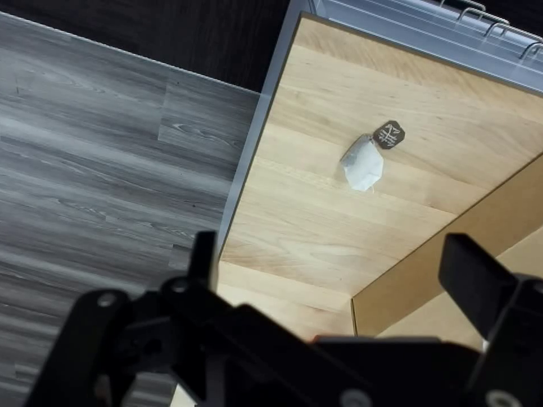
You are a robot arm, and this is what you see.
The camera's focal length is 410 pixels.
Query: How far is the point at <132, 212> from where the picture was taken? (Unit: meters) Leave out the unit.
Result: 1.600
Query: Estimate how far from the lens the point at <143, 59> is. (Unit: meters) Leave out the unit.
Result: 1.255
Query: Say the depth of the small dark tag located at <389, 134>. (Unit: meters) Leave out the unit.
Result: 0.444
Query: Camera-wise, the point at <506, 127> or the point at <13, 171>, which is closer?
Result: point at <506, 127>
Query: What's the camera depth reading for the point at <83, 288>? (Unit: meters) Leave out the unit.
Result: 1.857
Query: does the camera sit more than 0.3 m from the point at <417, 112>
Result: yes
